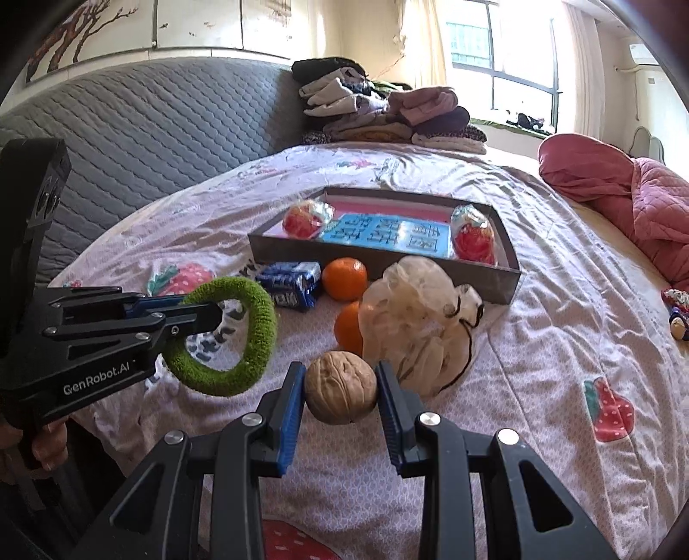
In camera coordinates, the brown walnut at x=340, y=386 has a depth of 0.099m.
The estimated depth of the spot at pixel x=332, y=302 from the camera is 0.236m.
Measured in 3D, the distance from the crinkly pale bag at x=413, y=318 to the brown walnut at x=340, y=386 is 0.074m.
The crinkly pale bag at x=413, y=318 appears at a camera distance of 0.155m.
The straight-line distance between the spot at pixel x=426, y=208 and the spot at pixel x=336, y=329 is 0.318m.
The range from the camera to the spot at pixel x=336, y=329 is 0.190m.
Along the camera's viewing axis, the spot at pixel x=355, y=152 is 0.812m out.
